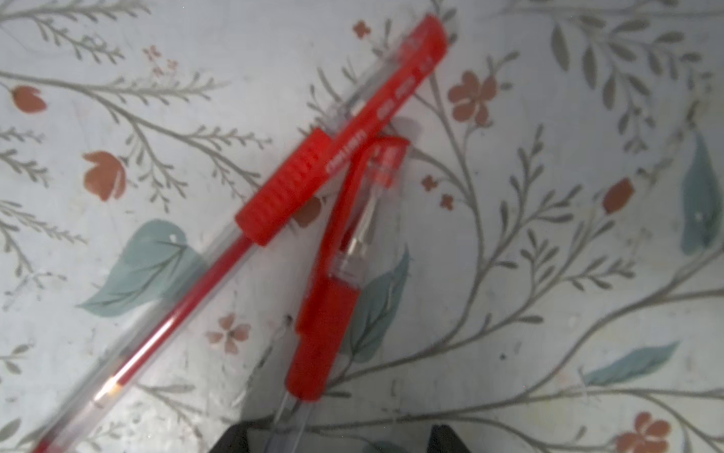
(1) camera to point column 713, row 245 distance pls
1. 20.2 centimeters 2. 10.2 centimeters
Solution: 2.
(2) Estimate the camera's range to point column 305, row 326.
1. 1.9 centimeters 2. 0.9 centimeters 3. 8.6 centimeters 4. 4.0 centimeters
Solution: 3.
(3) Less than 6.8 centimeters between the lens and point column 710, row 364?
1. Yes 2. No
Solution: 2.
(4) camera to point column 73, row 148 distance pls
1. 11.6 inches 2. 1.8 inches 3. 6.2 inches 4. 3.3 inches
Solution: 4.
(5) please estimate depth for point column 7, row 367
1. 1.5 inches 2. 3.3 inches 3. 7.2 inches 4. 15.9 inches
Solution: 2.
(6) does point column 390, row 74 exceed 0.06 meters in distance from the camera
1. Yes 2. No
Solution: 1.
